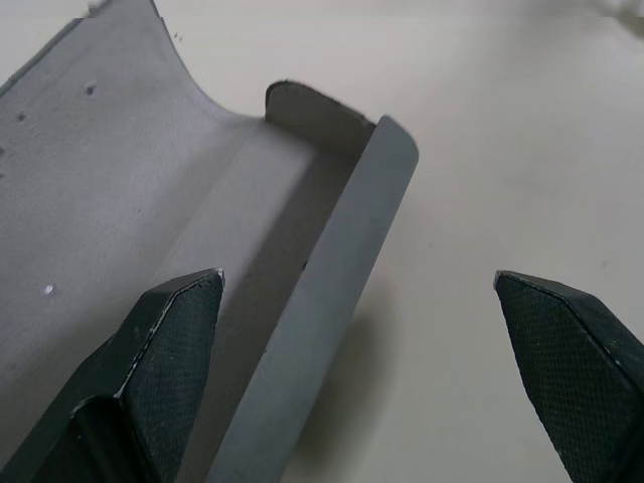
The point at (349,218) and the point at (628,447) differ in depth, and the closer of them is the point at (628,447).
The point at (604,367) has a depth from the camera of 6.3 cm.
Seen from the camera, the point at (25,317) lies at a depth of 10.0 cm.
